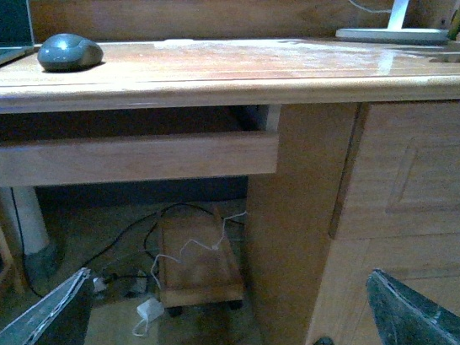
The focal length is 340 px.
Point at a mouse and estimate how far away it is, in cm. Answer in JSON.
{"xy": [66, 52], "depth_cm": 37.8}
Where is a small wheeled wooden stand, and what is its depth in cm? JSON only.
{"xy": [205, 277], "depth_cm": 109.0}
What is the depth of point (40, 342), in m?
0.072
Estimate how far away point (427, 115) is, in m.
0.379
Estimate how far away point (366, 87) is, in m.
0.342
